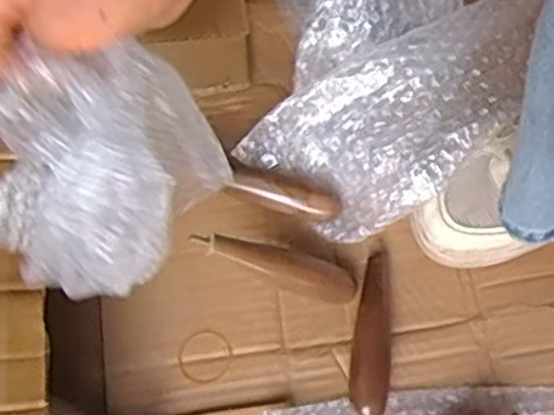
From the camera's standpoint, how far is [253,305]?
571 millimetres

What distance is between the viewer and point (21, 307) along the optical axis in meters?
0.483

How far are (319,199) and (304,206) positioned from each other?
1.3 centimetres

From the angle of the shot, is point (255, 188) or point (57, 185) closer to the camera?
point (57, 185)

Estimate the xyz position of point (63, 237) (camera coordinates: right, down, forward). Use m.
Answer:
(-0.099, 0.014, 0.352)

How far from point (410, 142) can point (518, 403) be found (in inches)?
8.27

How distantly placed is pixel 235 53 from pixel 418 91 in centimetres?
16.6

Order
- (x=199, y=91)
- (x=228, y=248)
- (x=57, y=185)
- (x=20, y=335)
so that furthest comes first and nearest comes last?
(x=199, y=91)
(x=228, y=248)
(x=20, y=335)
(x=57, y=185)

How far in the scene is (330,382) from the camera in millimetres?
556

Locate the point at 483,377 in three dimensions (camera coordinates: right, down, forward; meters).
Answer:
(0.156, 0.129, 0.550)

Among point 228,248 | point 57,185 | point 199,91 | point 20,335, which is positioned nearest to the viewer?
point 57,185

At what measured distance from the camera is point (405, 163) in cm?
54.0

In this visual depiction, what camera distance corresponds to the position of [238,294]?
1.887 ft

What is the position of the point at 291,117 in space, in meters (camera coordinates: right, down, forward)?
(0.012, -0.070, 0.570)

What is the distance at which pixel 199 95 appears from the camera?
61.6cm

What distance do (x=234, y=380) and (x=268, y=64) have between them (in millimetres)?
263

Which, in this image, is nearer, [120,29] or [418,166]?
[120,29]

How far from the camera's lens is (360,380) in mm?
533

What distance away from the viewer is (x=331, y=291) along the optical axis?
56.1 cm

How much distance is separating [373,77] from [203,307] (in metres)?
0.218

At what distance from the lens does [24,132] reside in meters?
0.345

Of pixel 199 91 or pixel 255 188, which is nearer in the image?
pixel 255 188

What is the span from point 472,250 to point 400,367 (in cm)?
10.4
